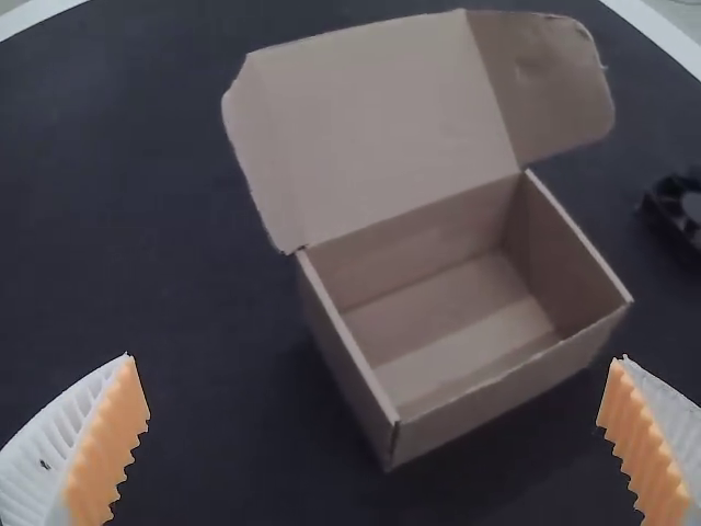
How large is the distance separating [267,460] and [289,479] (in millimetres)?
19

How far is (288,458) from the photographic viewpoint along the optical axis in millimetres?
377

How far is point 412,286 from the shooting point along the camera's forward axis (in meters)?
0.458

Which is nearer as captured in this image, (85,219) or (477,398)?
(477,398)

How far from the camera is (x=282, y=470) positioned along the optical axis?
37.1 centimetres

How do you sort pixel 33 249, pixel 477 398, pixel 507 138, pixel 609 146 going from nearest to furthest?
pixel 477 398 → pixel 507 138 → pixel 33 249 → pixel 609 146

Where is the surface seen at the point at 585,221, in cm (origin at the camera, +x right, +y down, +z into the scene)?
(18.3, -4.6, 50.5)

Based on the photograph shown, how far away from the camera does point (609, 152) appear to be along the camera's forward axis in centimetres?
56.0

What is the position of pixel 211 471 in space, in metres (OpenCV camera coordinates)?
(-0.110, 0.131, 0.367)

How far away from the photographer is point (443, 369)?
0.418 metres

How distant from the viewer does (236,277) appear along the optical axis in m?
0.456

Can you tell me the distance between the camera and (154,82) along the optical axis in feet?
1.966

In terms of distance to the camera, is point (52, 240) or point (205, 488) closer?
point (205, 488)

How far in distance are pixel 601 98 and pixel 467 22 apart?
11.2 cm

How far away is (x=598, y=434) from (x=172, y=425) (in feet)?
0.981

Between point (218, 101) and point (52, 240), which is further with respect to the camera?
point (218, 101)

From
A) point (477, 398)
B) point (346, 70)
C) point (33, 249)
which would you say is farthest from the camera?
point (33, 249)

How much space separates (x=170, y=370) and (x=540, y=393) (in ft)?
0.868

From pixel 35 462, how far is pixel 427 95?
34.3 cm

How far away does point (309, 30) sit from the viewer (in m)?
0.662

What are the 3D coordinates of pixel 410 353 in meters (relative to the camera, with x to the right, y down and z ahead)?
(0.023, 0.056, 0.425)

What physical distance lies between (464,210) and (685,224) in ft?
0.746

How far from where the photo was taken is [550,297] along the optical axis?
434 millimetres
